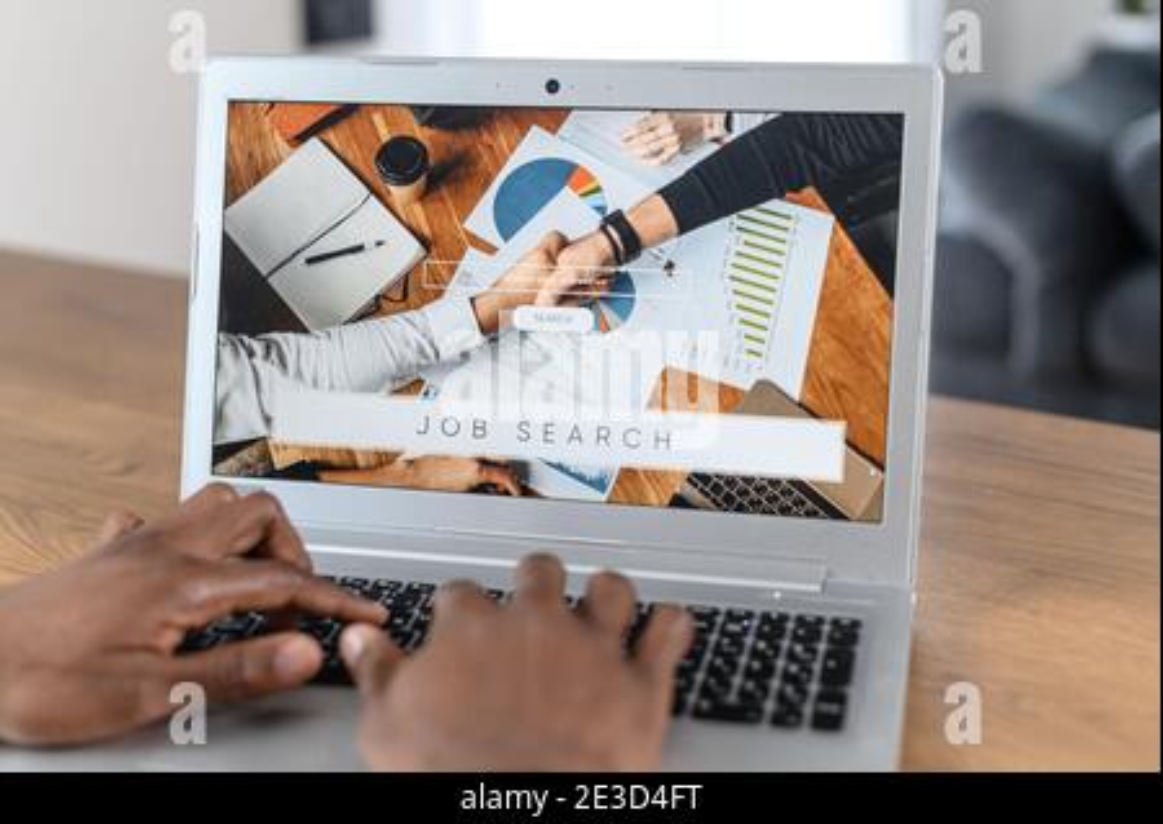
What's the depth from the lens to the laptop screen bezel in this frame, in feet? I'd say 4.8 feet.
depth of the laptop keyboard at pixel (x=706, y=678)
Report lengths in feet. That's 4.2 feet.
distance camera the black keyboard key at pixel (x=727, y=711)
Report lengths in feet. 4.1 feet from the camera.
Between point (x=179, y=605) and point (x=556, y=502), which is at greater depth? Point (x=556, y=502) lies farther out.
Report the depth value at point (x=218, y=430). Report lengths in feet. That's 5.0 feet.
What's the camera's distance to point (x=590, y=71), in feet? I'd estimate 4.8 feet.
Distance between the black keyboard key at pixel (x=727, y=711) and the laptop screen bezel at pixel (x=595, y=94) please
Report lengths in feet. 1.3 feet
